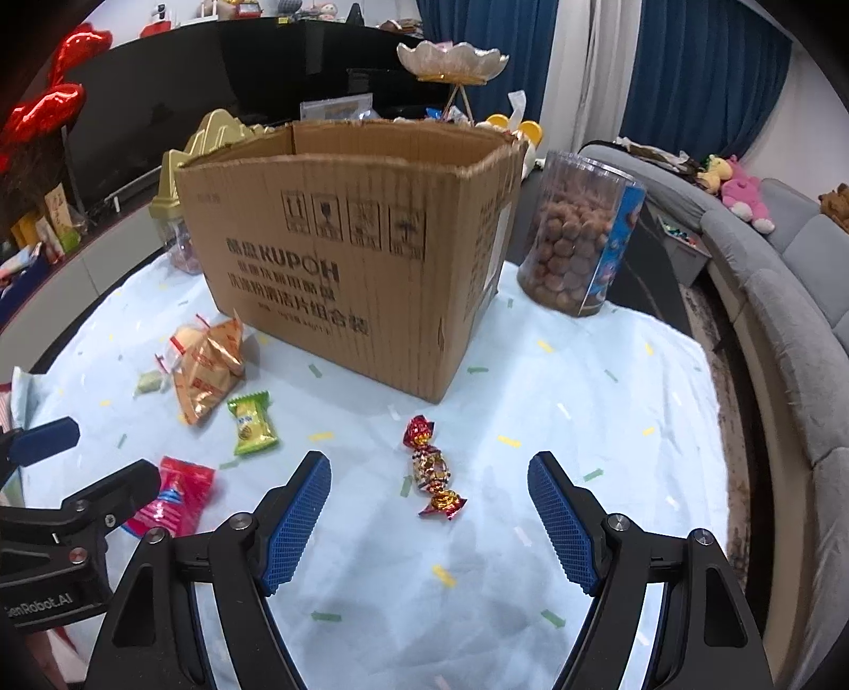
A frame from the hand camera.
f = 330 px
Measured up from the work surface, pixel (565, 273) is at 4 cm.
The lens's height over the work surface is 18 cm.
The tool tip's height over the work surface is 6 cm.
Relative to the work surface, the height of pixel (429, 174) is 15 cm.
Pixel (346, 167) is 15 cm above the work surface.
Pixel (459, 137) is 14 cm above the work surface.
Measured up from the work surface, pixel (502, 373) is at 0 cm.
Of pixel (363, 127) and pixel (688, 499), pixel (363, 127) is higher.
